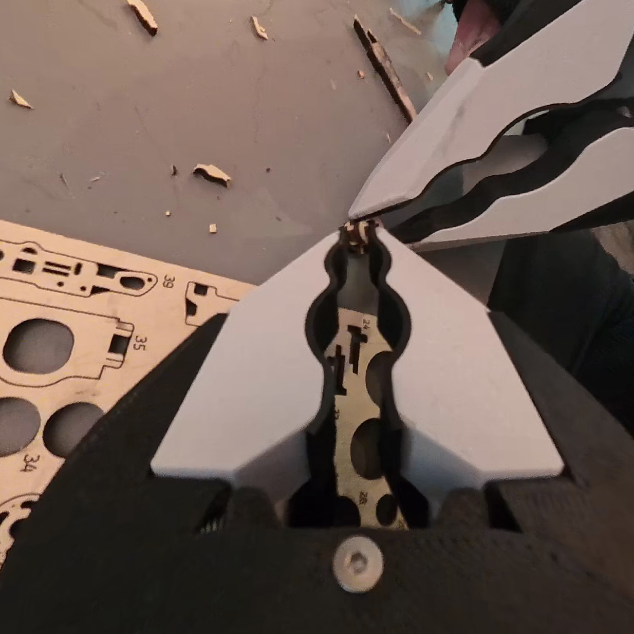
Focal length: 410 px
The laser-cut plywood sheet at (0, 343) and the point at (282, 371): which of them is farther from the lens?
the laser-cut plywood sheet at (0, 343)
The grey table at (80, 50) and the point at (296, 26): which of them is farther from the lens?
the point at (296, 26)
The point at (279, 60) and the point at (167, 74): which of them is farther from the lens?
the point at (279, 60)
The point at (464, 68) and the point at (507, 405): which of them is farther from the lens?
the point at (464, 68)
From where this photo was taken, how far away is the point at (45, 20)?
0.116 m
